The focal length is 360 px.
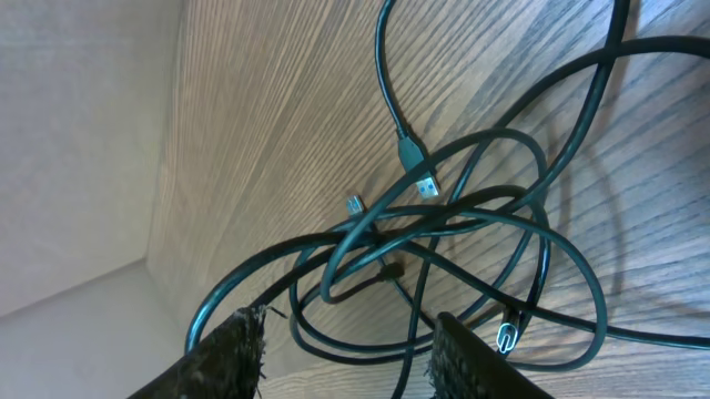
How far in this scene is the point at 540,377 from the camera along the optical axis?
228 mm

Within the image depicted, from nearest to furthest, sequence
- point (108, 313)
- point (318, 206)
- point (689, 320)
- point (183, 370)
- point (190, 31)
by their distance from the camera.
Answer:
point (183, 370)
point (689, 320)
point (318, 206)
point (190, 31)
point (108, 313)

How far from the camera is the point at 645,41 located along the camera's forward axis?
0.138 metres

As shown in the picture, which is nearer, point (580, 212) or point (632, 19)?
point (632, 19)

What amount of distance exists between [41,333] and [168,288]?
26.8 centimetres

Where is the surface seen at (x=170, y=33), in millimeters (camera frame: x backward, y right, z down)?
(-371, -189, -171)

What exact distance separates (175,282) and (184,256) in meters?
0.152

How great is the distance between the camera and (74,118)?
39.4 cm

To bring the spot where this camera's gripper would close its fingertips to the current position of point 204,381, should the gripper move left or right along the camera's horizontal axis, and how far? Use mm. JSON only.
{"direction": "left", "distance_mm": 25}

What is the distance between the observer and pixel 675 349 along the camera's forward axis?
171 millimetres

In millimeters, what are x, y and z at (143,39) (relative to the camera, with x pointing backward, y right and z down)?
(-359, -210, -159)

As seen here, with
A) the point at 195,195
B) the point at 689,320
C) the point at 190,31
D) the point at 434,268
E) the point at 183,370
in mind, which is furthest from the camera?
the point at 195,195

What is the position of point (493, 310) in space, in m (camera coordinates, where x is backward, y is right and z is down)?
(-0.233, 0.091, 0.074)

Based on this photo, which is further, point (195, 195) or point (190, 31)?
point (195, 195)

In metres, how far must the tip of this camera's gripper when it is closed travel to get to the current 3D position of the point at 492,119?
0.142

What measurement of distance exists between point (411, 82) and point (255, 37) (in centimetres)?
15.1

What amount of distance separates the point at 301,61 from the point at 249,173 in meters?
0.154

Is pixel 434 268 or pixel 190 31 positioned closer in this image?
pixel 434 268

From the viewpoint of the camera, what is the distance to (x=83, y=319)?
829 mm

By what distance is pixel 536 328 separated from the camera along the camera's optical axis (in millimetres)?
217

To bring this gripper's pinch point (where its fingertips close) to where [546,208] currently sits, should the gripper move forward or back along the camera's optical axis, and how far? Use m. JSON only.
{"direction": "forward", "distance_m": 0.092}

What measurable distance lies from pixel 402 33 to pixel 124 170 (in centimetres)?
49.3

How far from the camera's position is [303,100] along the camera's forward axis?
28.1cm

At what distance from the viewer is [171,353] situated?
35.21 inches

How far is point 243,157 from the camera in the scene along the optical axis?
0.376 m

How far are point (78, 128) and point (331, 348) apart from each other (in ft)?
1.257

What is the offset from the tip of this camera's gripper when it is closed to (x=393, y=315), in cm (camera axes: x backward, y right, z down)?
(-21.0, 3.5, 6.5)
